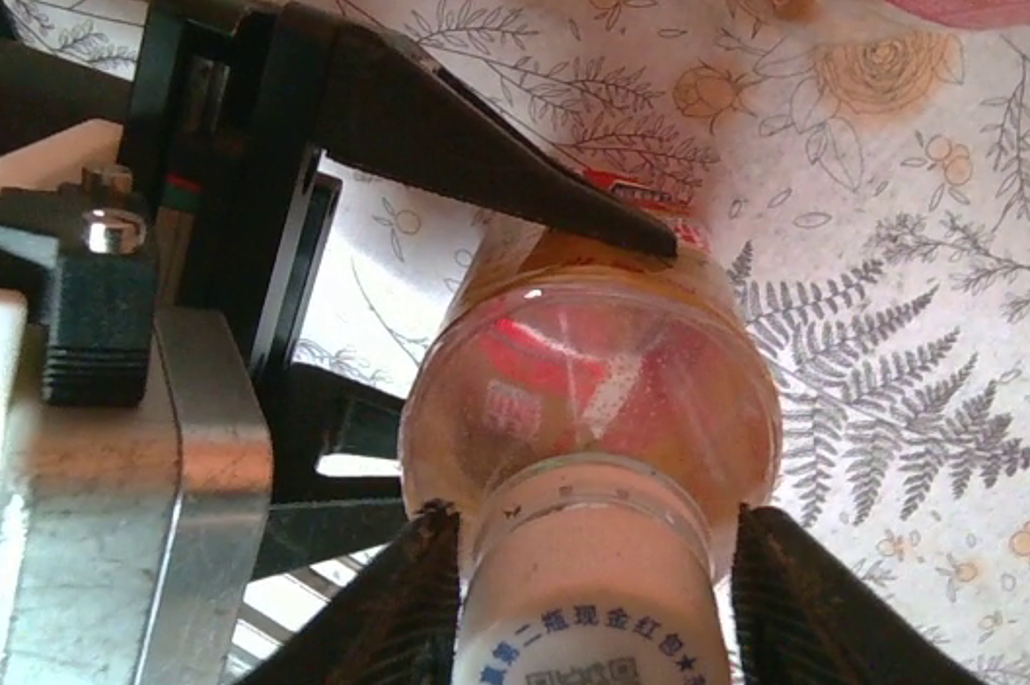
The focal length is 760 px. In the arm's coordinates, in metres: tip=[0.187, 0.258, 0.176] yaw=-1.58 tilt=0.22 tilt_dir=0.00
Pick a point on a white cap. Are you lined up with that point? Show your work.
White cap: at (583, 639)
Going straight down, the gripper lands at: (598, 548)
Gap right in the picture ~ -0.002 m
Gap up in the picture ~ 0.001 m
Picture right, in the arm's axes = (cos(yaw), sin(yaw)) = (cos(-1.58), sin(-1.58)) = (-0.009, -1.000)
Picture up, in the arm's axes = (-sin(yaw), cos(yaw)) = (1.000, -0.009)
Move = gap right * picture right + gap up * picture up = -0.002 * (-0.009, -1.000) + 0.001 * (1.000, -0.009) = (0.001, 0.002) m
New position = tip + move = (0.187, 0.258) + (0.001, 0.002) = (0.188, 0.260) m
Distance to move = sqrt(0.001**2 + 0.002**2) = 0.002 m
Lined up (within 0.02 m)? 0.002 < 0.02, so yes
